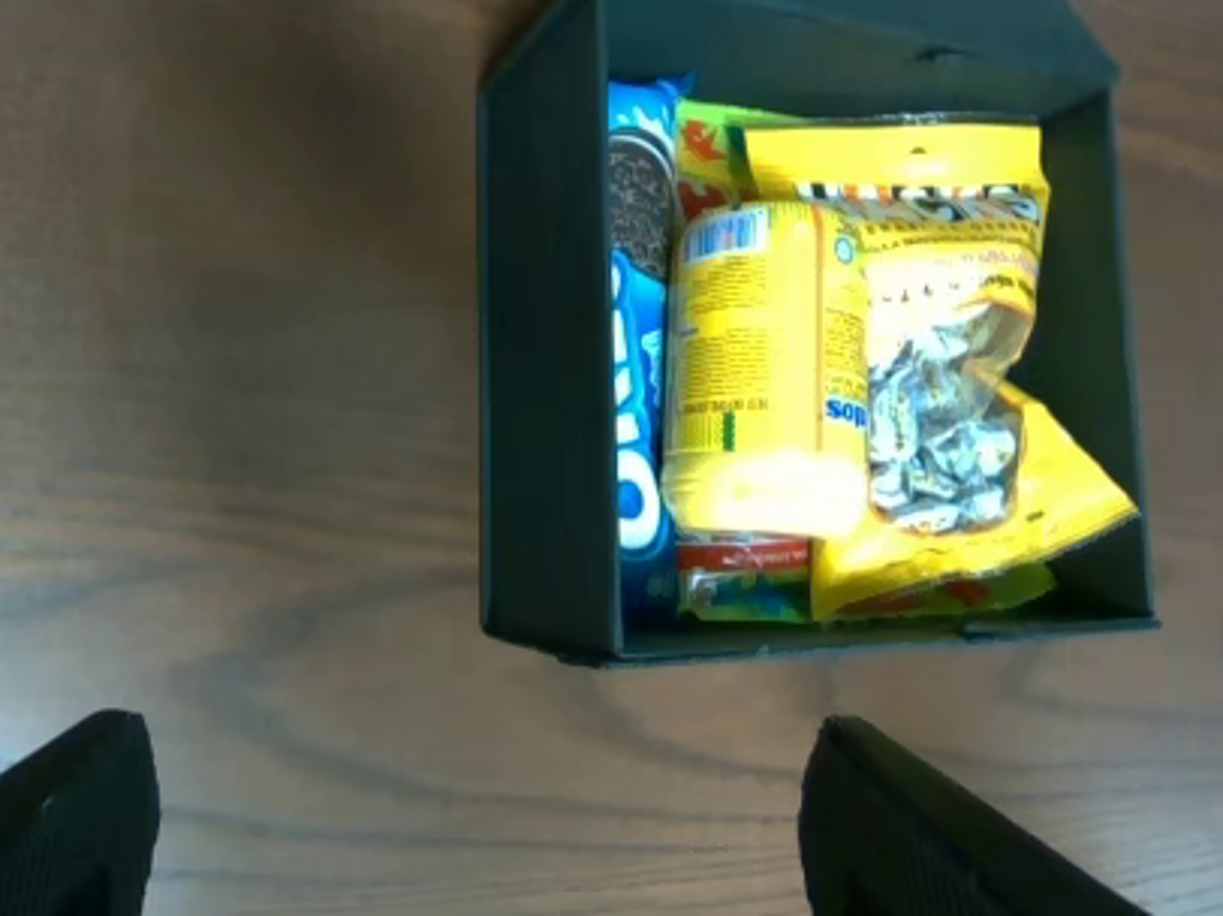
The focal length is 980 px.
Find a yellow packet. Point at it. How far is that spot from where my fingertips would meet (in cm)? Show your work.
Where the fingertips would meet: pixel (463, 764), depth ≈ 9.5 cm
Yellow packet: pixel (989, 495), depth ≈ 30.9 cm
Forward = object depth - fingertip depth = 30.9 - 9.5 = 21.4 cm
Right of the fingertips ≈ 16.5 cm
Down from the fingertips ≈ -0.9 cm
Distance = sqrt(forward^2 + right^2 + down^2) = sqrt(21.4^2 + 16.5^2 + (-0.9)^2) = 27.0 cm
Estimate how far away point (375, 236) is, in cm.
31.2
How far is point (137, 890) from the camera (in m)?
0.094
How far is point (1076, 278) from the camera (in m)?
0.333
